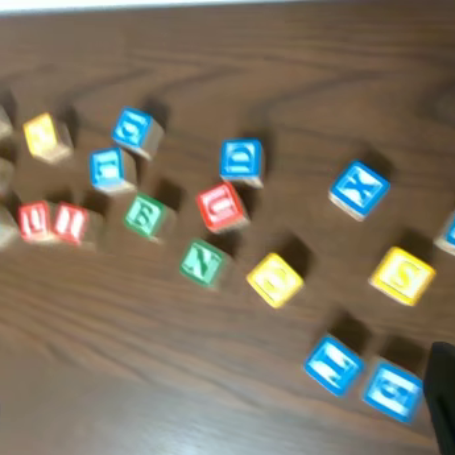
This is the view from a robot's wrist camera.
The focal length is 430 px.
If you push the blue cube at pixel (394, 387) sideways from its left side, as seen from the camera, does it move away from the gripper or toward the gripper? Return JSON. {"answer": "away from the gripper"}
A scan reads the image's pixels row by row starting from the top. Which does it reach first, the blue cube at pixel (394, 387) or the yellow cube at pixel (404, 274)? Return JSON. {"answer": "the yellow cube"}
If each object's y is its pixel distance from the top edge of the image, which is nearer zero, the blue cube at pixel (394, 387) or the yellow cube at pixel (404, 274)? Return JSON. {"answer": "the yellow cube"}
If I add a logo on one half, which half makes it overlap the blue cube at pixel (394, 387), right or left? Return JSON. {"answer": "right"}
